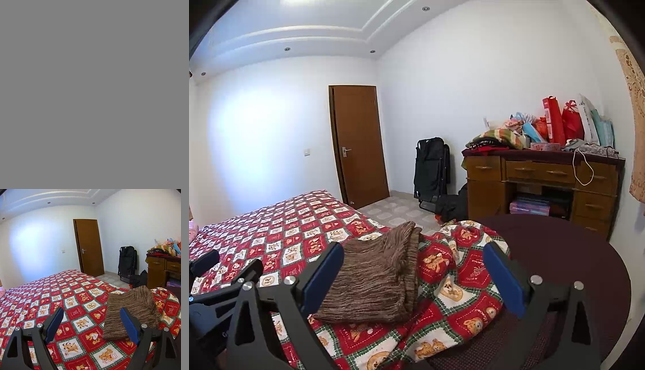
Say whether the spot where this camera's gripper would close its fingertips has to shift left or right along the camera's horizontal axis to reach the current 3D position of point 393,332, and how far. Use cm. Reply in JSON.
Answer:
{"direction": "left", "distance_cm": 2.8}

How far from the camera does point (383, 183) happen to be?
2.930m

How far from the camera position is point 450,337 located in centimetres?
16.7

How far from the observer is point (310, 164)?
212.7 cm

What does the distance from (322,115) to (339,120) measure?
27.9cm

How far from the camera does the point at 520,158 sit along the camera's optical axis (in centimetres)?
88.5

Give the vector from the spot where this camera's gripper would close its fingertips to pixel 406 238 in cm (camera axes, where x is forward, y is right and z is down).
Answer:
(19.2, -1.2, 4.3)

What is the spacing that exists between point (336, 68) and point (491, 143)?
2.591m

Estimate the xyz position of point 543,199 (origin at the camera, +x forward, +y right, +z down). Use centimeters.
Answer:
(96.9, 91.4, 2.8)

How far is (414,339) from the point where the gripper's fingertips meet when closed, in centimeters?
16.2

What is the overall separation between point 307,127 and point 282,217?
5.673ft

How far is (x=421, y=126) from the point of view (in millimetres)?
2135

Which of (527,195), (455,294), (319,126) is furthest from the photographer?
(319,126)

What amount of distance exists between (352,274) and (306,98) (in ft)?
8.512

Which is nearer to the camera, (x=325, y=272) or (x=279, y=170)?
(x=325, y=272)

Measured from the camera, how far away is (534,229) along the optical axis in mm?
408

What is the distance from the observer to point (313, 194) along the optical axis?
1304mm

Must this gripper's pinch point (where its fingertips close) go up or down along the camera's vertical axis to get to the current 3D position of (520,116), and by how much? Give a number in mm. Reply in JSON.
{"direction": "up", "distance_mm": 647}

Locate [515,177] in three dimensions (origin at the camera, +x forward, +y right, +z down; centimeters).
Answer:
(95.0, 63.9, -11.4)

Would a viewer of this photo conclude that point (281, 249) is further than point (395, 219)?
No

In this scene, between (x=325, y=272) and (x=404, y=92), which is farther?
(x=404, y=92)

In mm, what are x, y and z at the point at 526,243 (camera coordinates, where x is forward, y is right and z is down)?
(360, 287, 120)

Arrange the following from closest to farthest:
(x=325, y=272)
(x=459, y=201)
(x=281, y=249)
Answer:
1. (x=325, y=272)
2. (x=281, y=249)
3. (x=459, y=201)

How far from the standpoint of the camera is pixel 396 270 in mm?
249

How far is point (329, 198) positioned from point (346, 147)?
1465 mm

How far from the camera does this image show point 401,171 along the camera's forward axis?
2724 millimetres

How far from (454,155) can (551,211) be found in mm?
1242
